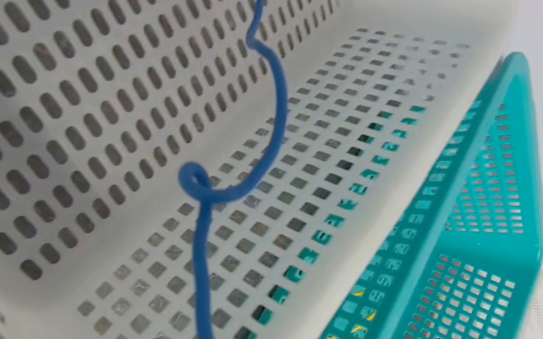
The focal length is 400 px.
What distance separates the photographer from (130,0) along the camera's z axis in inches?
7.59

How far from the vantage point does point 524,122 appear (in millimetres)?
323

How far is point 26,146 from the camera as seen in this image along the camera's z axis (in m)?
0.168

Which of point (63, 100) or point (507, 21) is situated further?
point (507, 21)

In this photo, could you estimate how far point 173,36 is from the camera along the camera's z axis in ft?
0.685

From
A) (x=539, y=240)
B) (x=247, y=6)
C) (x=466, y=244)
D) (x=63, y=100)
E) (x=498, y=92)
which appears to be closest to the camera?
(x=63, y=100)

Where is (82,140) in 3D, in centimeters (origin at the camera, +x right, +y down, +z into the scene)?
(-8.5, -1.2, 18.3)

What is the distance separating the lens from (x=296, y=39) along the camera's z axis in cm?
27.0

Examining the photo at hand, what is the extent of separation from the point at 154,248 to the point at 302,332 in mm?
82

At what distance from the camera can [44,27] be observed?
16.9cm

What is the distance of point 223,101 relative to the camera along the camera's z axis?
23.6cm

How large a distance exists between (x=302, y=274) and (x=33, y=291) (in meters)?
0.118

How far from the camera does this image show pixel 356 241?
0.171m

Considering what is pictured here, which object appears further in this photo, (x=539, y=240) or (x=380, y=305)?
(x=539, y=240)

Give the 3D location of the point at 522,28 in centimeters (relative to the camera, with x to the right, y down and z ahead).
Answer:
(19.7, -10.3, 32.7)

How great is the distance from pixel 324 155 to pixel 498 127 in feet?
0.667

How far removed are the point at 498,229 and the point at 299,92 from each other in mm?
292
